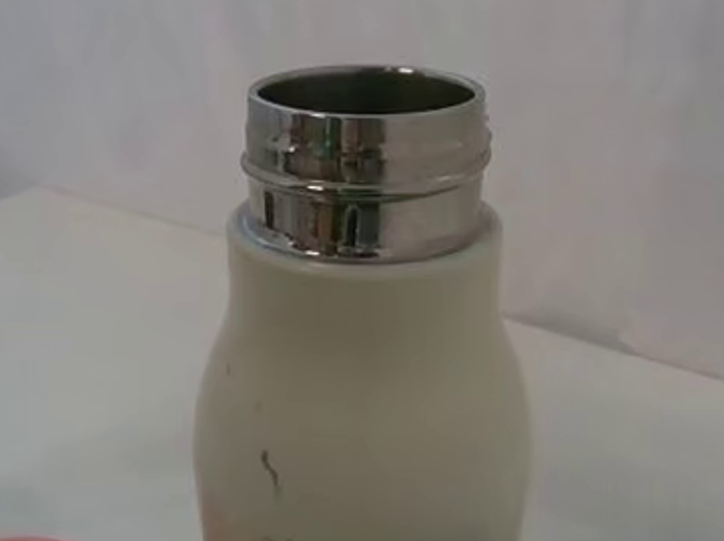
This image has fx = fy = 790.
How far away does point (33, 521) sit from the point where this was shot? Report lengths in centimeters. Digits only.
35.8
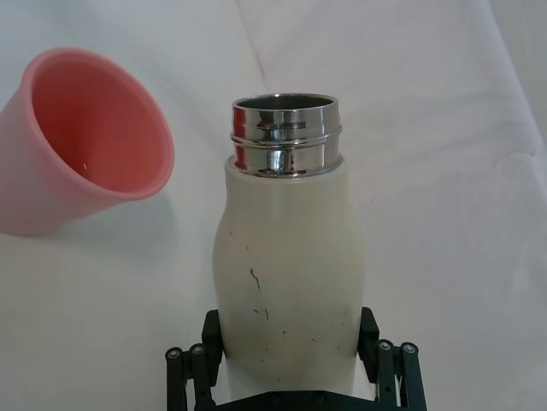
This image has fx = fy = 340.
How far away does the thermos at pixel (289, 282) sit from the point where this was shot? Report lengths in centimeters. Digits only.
12.2
